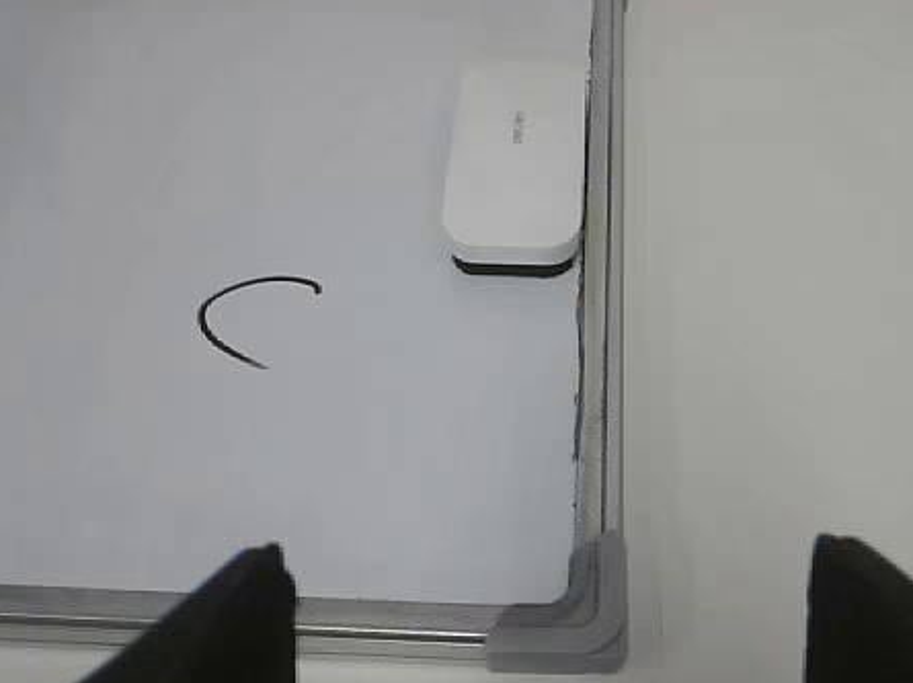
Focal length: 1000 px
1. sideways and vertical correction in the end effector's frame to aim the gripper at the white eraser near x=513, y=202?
Left: 8 millimetres, then down: 31 millimetres
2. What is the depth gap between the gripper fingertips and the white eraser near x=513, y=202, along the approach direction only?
Roughly 346 millimetres
